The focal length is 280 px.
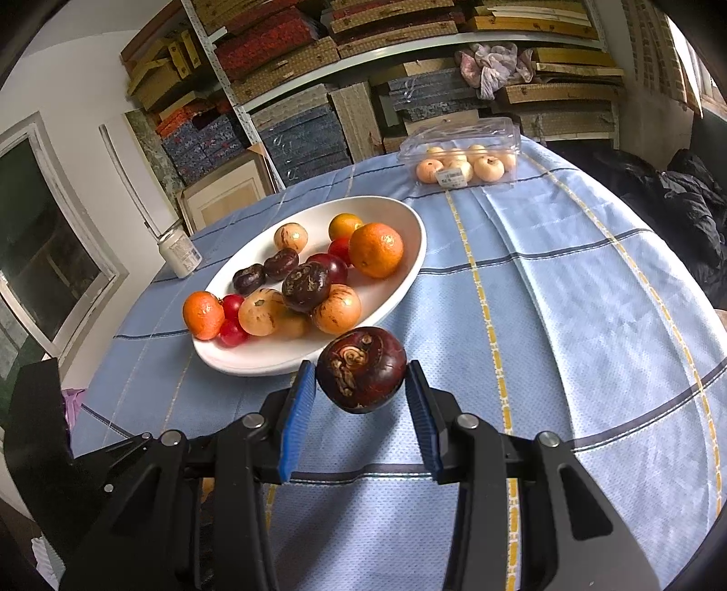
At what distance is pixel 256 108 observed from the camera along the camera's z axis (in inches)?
42.82

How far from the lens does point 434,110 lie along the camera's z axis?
3.281 ft

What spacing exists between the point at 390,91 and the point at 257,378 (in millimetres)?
1272

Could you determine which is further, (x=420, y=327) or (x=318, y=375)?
(x=420, y=327)

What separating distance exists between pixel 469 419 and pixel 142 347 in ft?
1.572

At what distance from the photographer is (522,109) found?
854mm

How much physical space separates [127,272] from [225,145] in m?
0.866

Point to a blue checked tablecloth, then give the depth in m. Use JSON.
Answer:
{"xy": [568, 282], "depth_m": 0.181}

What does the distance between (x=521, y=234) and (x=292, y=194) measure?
0.466 metres

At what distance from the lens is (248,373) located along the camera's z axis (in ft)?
0.601

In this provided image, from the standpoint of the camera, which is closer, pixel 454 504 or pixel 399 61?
pixel 454 504

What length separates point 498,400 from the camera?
14.7 cm

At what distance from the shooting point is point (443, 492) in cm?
12.1

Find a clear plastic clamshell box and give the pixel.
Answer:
(459,141)

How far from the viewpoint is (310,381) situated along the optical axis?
0.364 ft

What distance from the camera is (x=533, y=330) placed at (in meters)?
0.169

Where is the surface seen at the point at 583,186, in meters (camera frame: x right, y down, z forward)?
(0.289, -0.146, 0.251)

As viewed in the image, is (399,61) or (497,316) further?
(399,61)

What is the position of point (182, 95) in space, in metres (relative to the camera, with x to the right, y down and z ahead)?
(-1.096, -1.261, 1.111)
